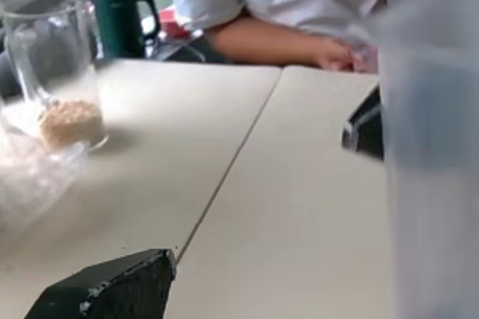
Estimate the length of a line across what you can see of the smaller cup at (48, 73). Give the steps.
Actual span ≈ 6.3 cm
Endpoints: (18, 76), (93, 69)
Span in the image = sqrt((93 - 18)^2 + (76 - 69)^2) = 75 px
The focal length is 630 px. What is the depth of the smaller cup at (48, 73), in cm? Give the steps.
Depth = focal length * actual span / span in the image = 630 * 6.3 / 75 = 52.9 cm
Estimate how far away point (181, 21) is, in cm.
105.3
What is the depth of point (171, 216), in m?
0.48
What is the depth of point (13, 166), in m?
0.49
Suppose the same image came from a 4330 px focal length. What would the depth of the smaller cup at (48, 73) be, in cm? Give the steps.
Depth = focal length * actual span / span in the image = 4330 * 6.3 / 75 = 363.7 cm
